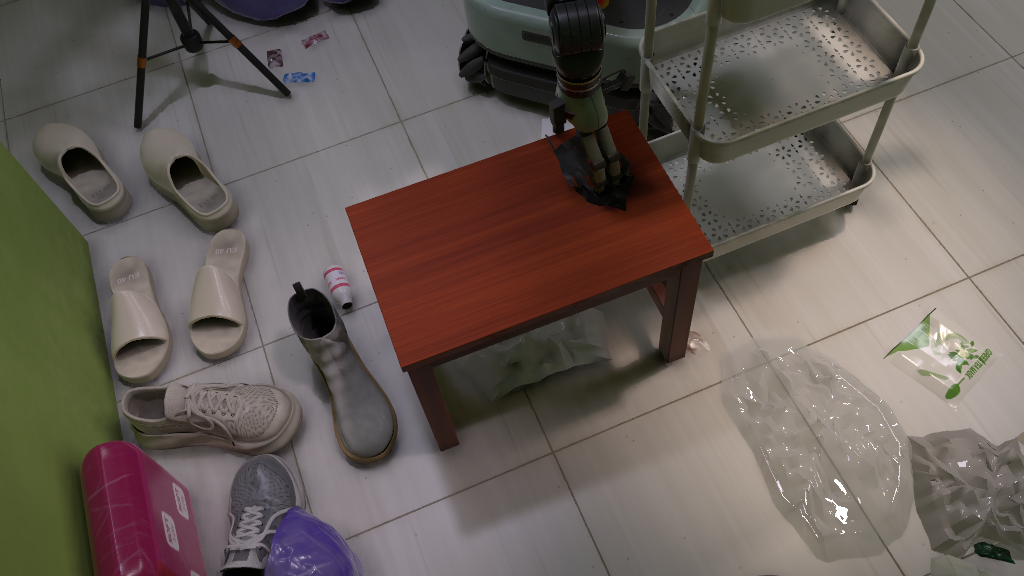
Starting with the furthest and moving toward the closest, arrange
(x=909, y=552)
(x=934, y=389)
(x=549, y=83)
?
1. (x=549, y=83)
2. (x=934, y=389)
3. (x=909, y=552)

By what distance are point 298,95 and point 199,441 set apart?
31.63 inches

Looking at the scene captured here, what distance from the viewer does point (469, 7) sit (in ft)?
5.580

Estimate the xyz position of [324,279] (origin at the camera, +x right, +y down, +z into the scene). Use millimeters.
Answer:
(-349, -16, 1656)

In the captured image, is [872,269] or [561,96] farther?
[872,269]

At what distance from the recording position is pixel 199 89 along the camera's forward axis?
1.969m

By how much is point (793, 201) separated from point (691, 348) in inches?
12.96

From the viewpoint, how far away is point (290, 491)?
1.425 metres

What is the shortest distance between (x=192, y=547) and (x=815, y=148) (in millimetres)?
1275

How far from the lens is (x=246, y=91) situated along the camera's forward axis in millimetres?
1954

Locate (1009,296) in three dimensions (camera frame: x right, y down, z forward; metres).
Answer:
(0.863, 0.015, 1.544)

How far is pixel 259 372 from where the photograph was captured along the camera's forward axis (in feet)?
5.210

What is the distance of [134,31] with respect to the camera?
208.6 centimetres

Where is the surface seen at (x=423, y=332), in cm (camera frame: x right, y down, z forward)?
(-11.9, 6.0, 120.1)

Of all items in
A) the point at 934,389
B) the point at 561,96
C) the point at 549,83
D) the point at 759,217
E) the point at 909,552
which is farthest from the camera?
the point at 549,83

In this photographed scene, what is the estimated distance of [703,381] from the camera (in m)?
1.509

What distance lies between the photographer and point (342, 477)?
4.833 ft

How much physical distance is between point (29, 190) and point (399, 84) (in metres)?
0.755

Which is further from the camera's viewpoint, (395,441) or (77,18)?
(77,18)

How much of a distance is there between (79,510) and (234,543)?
219 mm

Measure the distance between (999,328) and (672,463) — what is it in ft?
2.014

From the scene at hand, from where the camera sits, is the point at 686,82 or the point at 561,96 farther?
the point at 686,82

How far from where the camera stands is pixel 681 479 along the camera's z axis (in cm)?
142.4
